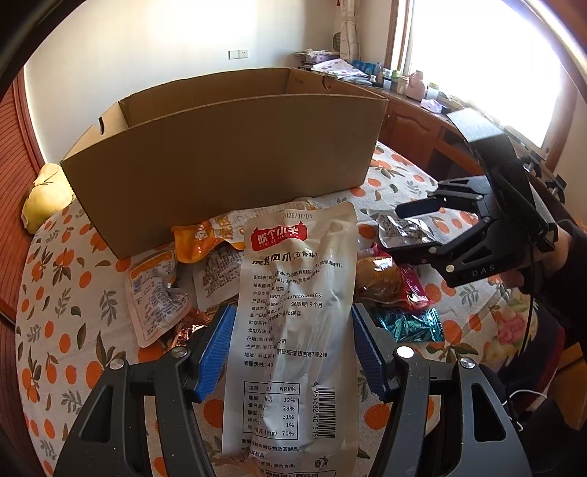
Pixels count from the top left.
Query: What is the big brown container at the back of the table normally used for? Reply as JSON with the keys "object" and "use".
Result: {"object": "cardboard box", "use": "storing and carrying goods"}
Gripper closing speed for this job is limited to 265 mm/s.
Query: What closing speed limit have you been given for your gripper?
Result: 265 mm/s
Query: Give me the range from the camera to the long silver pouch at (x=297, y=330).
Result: 98 mm
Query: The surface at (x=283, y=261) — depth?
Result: 127 mm
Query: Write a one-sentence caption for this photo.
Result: A black gripper with blue finger pads reaches toward a long shiny package on a table strewn with packets beside a cardboard box.
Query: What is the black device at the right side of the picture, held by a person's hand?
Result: Another gripper
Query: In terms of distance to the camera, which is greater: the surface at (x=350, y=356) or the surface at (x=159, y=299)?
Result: the surface at (x=159, y=299)
